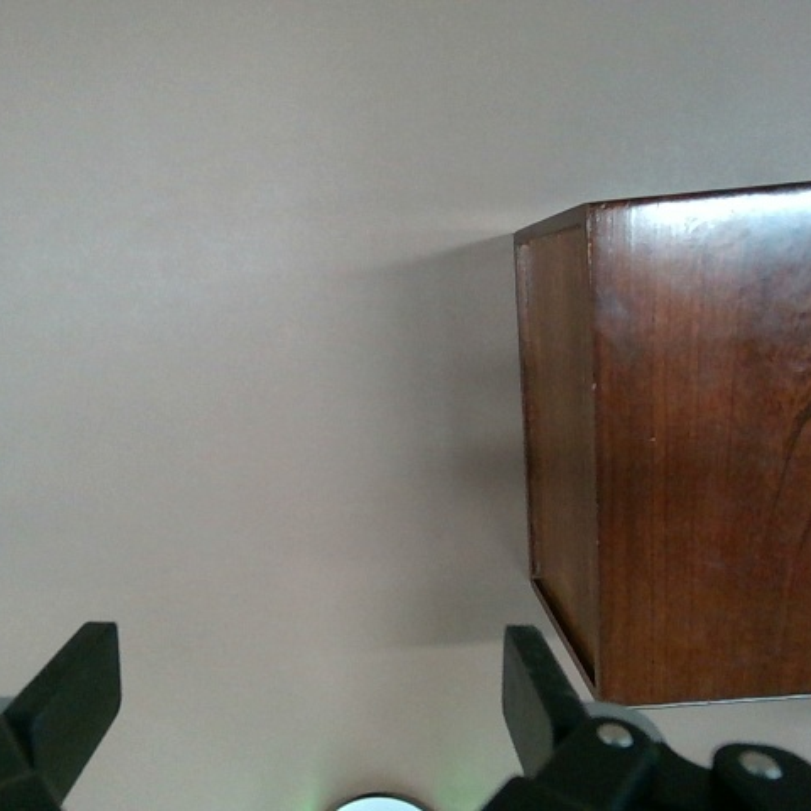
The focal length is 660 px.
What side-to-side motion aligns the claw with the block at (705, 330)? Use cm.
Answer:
right by 23.1
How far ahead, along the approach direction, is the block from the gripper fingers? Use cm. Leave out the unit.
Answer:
25.1
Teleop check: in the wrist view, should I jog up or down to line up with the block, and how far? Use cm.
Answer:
up by 9.2
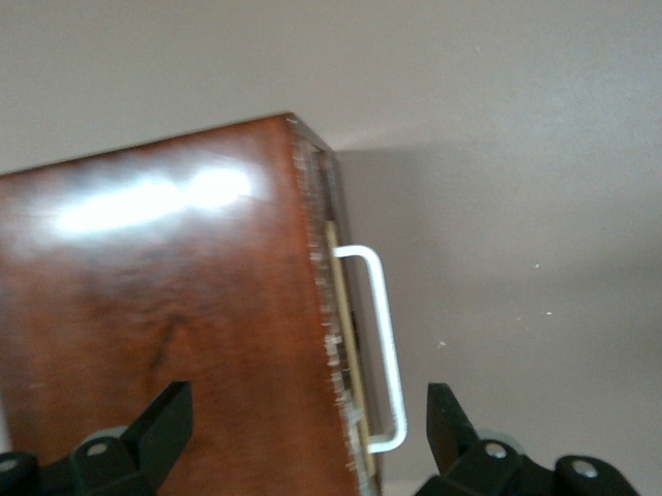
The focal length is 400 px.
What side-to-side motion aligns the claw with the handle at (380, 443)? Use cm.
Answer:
right by 4.6
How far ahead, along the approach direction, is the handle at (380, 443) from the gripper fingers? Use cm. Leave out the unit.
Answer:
14.3
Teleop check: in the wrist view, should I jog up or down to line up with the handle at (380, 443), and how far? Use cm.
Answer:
down by 10.2
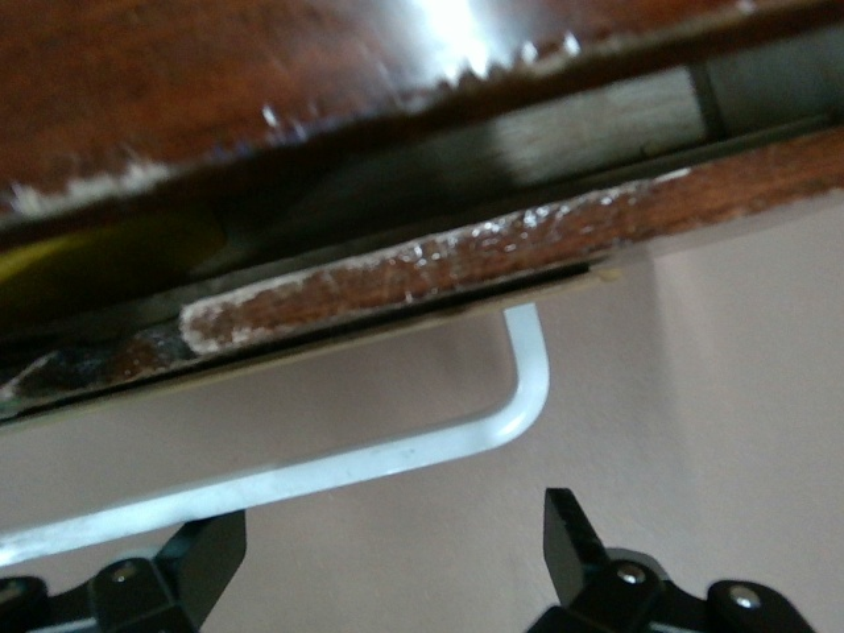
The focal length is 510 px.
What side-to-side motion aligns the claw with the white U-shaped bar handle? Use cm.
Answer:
right by 2.0
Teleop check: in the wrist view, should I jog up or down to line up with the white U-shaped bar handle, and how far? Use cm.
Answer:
up by 3.9
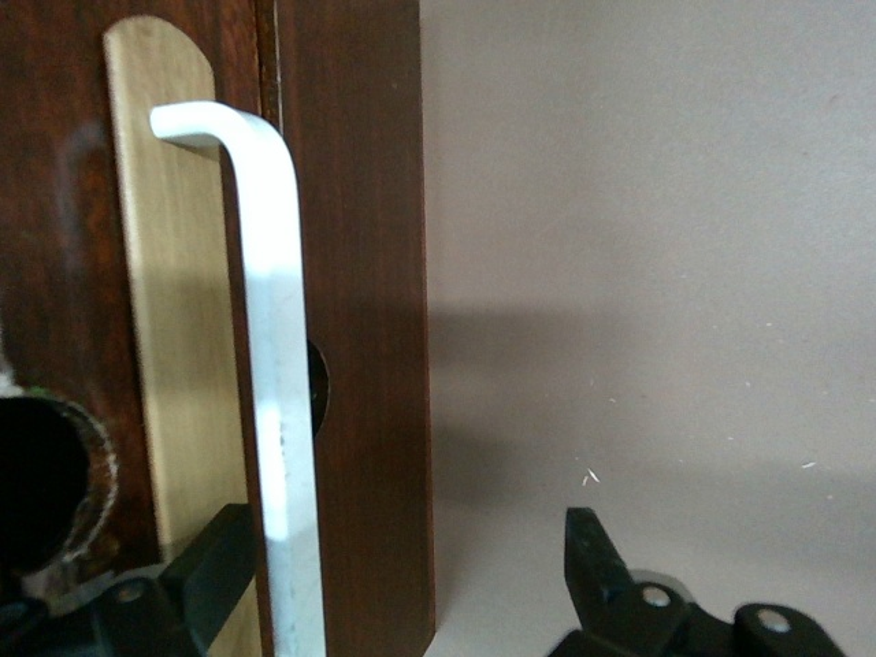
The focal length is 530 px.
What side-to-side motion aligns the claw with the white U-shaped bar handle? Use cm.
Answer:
left by 2.9
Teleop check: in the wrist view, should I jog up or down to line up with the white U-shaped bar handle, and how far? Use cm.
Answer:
up by 10.4
